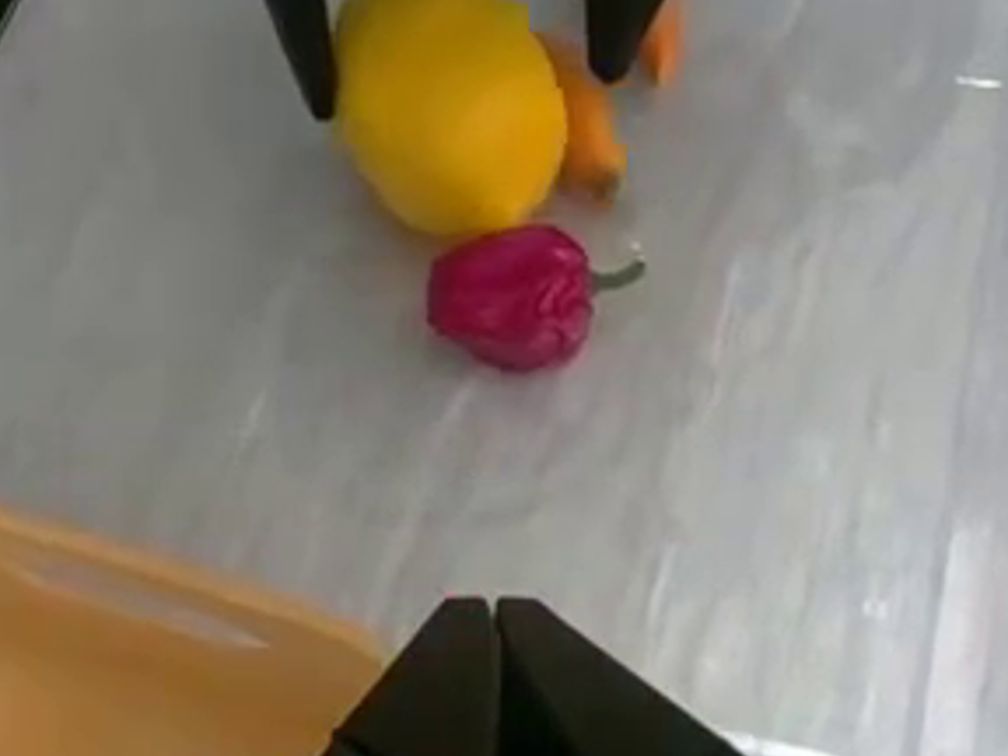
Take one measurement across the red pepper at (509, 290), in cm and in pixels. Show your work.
Physical size ≈ 3.6 cm
Opposite edges: (435, 259), (590, 324)
Size in the image = √((590 − 435)² + (324 − 259)²) = 168 px
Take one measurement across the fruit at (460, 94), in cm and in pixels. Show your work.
Physical size ≈ 4.7 cm
Opposite edges: (341, 94), (561, 94)
Size in the image = 561 − 341 = 220 px
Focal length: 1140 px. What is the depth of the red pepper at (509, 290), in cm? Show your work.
Depth = focal length × physical size ÷ size in the image = 1140 × 3.6 ÷ 168 = 24.4 cm
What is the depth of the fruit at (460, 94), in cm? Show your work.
Depth = focal length × physical size ÷ size in the image = 1140 × 4.7 ÷ 220 = 24.4 cm
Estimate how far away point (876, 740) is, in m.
0.216
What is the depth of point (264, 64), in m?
0.300
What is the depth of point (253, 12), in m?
0.307
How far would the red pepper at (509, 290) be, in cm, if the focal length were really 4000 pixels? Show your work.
Depth = focal length × physical size ÷ size in the image = 4000 × 3.6 ÷ 168 = 85.7 cm
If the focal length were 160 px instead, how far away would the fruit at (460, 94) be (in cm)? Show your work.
Depth = focal length × physical size ÷ size in the image = 160 × 4.7 ÷ 220 = 3.4 cm
